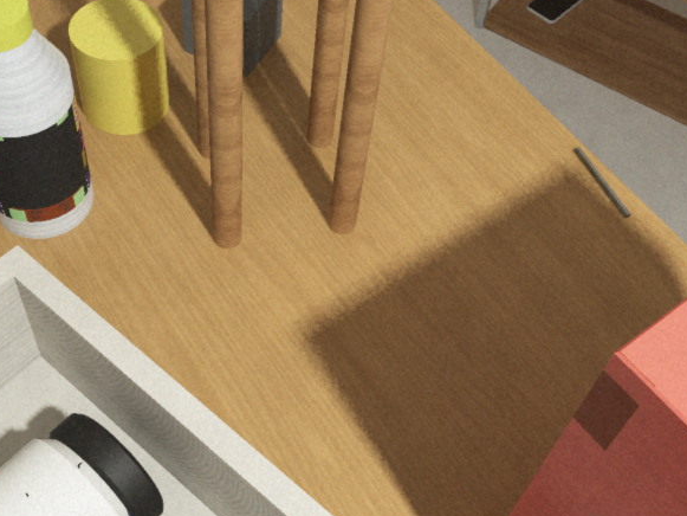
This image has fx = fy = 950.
(1) As seen in the photo, which lies farther from the camera: the cylinder at column 121, row 64 or pixel column 134, row 434? Tell me briefly.
Solution: It's the cylinder at column 121, row 64.
(2) For this image, determine the depth of the jar at column 43, row 514. Tell me briefly.
Solution: 36.6 centimeters.
(3) What depth would a depth sensor at the camera report for the bottle at column 20, row 116? Tell me briefly.
Solution: Around 43.7 centimeters.
(4) Depth of pixel column 15, row 213 from the viewer? Tell me briefly.
Solution: 49.6 centimeters, roughly.
(5) depth from camera for pixel column 350, row 171
Tell me briefly.
Solution: About 48.7 centimeters from the camera.
(6) how far away is pixel column 43, row 442 from the camera in this shot
Tell me briefly.
Solution: Close to 38.8 centimeters.
(7) Who is nearer to the camera, pixel column 315, row 322 or pixel column 96, row 367? Tell me briefly.
Solution: Pixel column 96, row 367, by the look of it.
